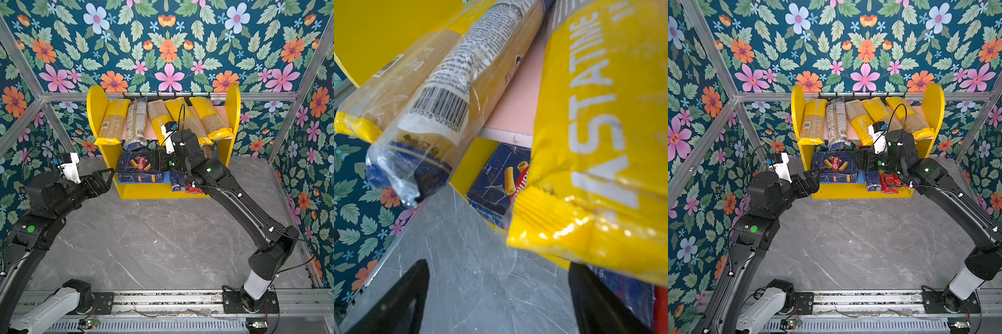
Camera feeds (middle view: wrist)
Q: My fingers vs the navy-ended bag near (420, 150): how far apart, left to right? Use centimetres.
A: left by 3.9
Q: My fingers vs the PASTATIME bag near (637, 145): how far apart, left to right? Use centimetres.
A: right by 3.9
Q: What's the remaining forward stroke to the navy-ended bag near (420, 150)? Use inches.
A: 1.1
